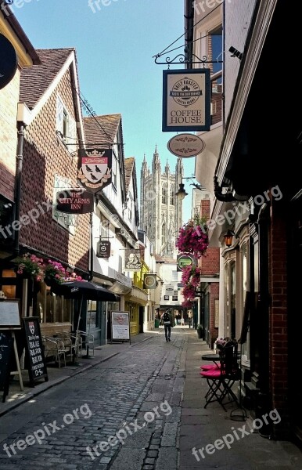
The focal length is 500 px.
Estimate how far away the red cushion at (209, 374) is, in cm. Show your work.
Endpoints: (200, 374), (221, 373)
Real span ~ 32.6 cm
Apparent span = sqrt((221 - 200)**2 + (374 - 373)**2) = 21 px
Depth = focal length * real span / apparent span = 500 * 32.6 / 21 = 776.2 cm
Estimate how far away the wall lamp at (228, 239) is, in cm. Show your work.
Endpoints: (230, 230), (227, 247)
Real span ~ 38.7 cm
Apparent span = sqrt((230 - 227)**2 + (247 - 230)**2) = 17 px
Depth = focal length * real span / apparent span = 500 * 38.7 / 17 = 1138.2 cm
